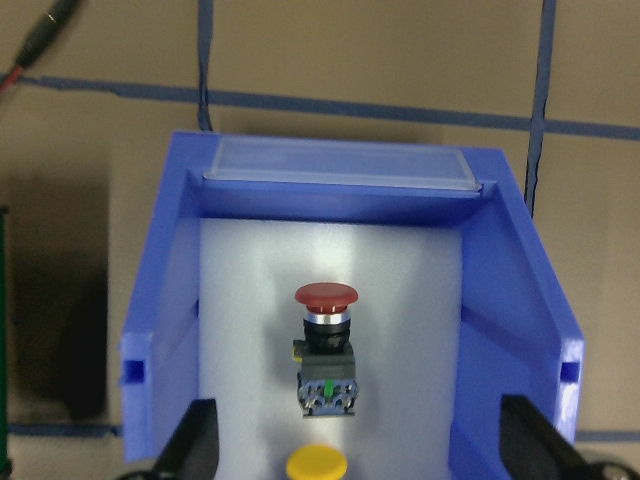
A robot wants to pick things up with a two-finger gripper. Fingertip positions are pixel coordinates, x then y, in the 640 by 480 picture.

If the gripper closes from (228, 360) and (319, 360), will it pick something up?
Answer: No

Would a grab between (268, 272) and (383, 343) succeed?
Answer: Yes

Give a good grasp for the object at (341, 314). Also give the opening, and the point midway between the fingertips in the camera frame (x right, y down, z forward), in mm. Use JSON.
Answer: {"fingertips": [[275, 346], [365, 344]], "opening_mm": 58, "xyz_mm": [-1, 68, 299]}

